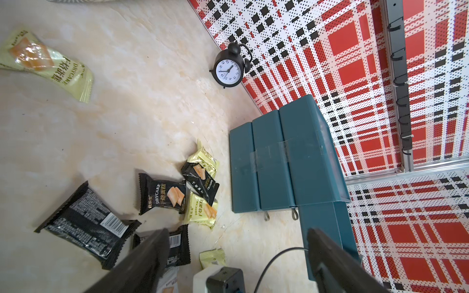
**Question:** Moving your eyes downward from the top of the picture, which do you hit first: the yellow packet at (x=66, y=69) or the dark wrapper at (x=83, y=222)?
**Answer:** The yellow packet.

**Question:** Sliding a ruler held flat across the picture from its bottom edge upward, which of the yellow packet at (x=66, y=69) or the dark wrapper does the ruler reach first?
**Answer:** The dark wrapper.

**Question:** Where, right or left, would the yellow packet at (x=66, y=69) be in a top-bottom flipped copy of the picture?
**Answer:** Left.

**Question:** Would you agree or disagree with calling it a mistake to say the dark wrapper is left of the gripper from the camera's view?
**Answer:** Disagree.

**Question:** In the camera's view, which direction should the gripper travel to get farther from the dark wrapper, left or right?
**Answer:** Right.

